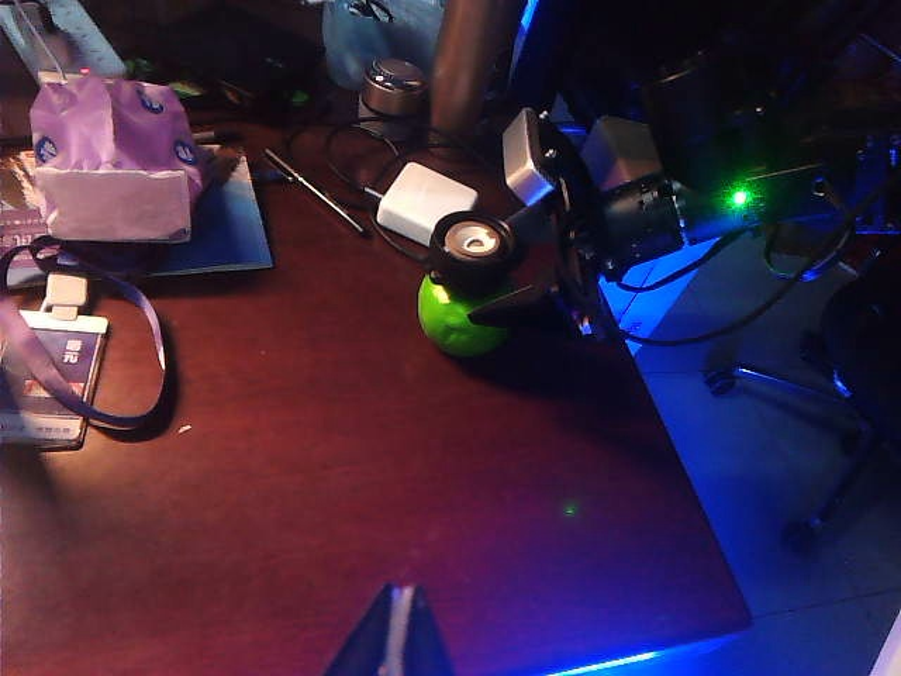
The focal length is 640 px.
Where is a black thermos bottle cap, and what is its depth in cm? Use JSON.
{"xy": [472, 247], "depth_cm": 46.8}
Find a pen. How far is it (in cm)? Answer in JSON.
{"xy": [317, 190], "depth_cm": 61.6}
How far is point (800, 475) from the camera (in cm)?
158.3
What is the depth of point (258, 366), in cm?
48.8
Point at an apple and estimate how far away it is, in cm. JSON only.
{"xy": [455, 321], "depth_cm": 49.3}
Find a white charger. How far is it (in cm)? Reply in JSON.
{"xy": [427, 202], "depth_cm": 60.9}
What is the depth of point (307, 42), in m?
0.722
